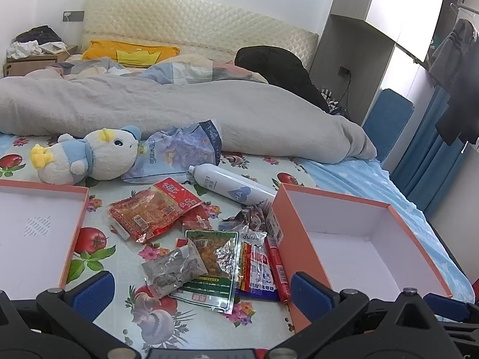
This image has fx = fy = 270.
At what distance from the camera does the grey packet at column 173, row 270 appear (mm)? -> 425 millimetres
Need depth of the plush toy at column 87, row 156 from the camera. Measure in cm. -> 52.9 centimetres
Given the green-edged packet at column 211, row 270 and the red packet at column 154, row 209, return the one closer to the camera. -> the green-edged packet
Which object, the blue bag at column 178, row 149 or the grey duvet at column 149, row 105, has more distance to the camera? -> the grey duvet
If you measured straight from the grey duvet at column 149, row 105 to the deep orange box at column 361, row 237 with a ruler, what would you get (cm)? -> 73.4 centimetres
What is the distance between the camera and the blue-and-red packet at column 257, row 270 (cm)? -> 46.9 centimetres
